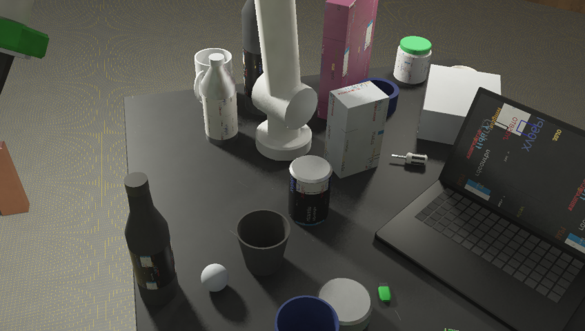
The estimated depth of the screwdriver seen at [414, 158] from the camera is 106.7 cm.
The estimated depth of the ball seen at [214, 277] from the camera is 79.7 cm.
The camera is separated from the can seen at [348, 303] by 77.2 cm.
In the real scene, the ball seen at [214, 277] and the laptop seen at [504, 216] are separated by 53.6 cm, point to point.
